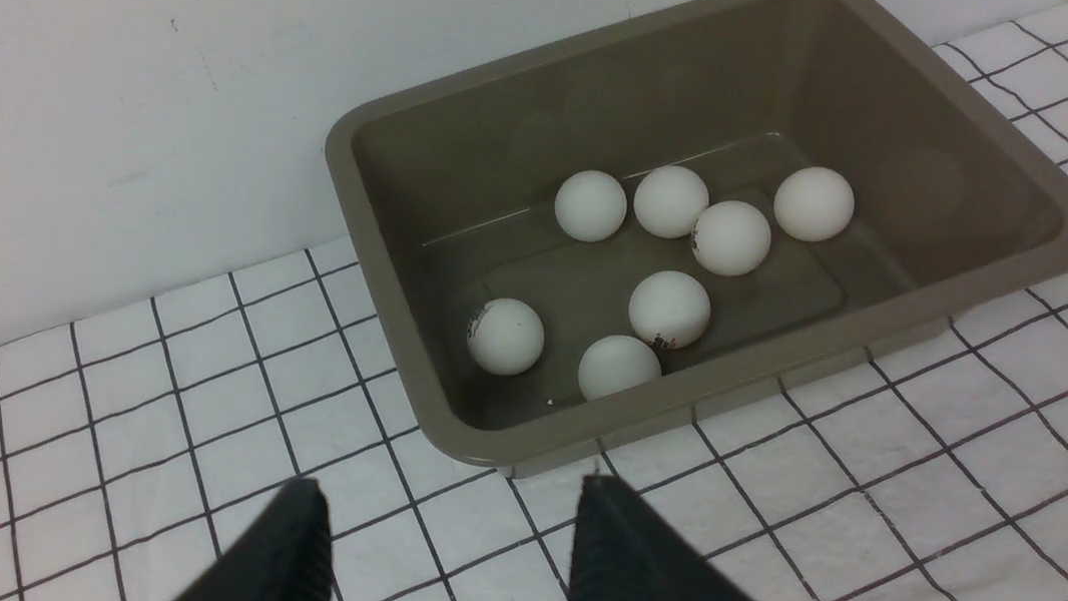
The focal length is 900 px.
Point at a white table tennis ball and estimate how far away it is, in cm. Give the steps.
Location: (669, 201)
Opposite edges: (648, 232), (690, 170)
Size in pixels = √((690 - 648)² + (232 - 170)²) = 75 px
Actual size ≈ 3.9 cm
Depth = focal length · actual size / size in pixels = 900 · 3.9 / 75 = 46.8 cm
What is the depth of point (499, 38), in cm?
48.2
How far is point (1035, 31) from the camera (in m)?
0.583
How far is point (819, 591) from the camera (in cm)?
39.4
